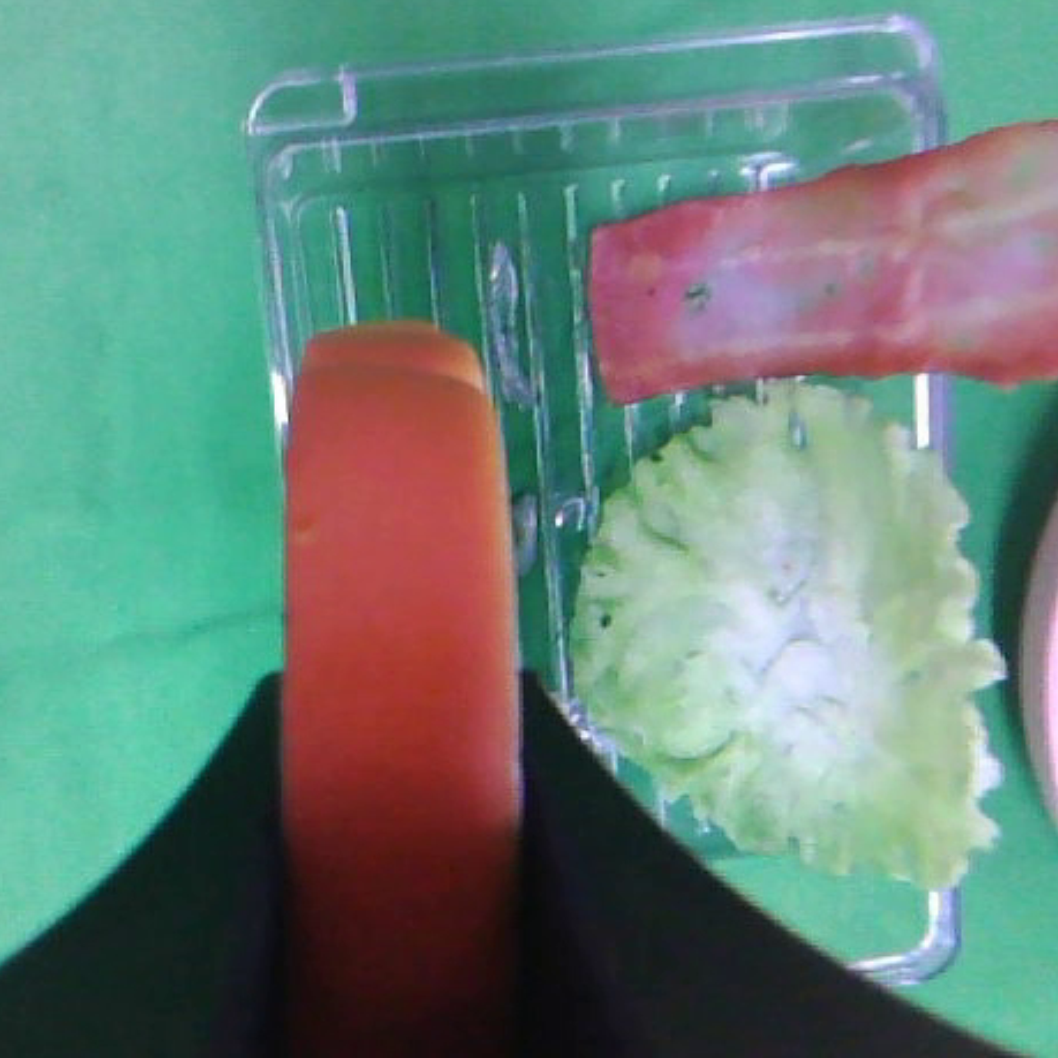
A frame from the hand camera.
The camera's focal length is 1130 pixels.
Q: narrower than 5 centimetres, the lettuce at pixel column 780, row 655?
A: no
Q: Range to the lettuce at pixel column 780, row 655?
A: roughly 27.5 centimetres
